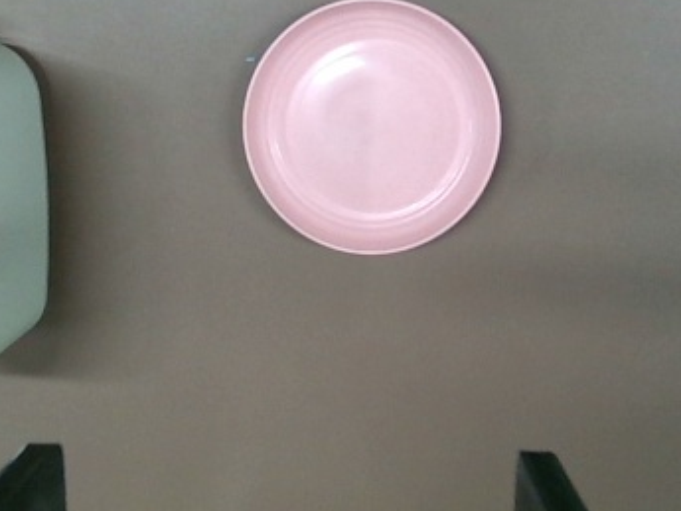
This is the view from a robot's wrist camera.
The spot at x=36, y=245 lies at roughly 61.0 centimeters from the camera.
From the viewpoint of this photo, the spot at x=330, y=93 is 60.2 centimeters away.
From where the picture was taken, the spot at x=608, y=277 is about 62.3 centimeters away.
Measured from the camera, the spot at x=577, y=306 is 63.2 centimeters away.
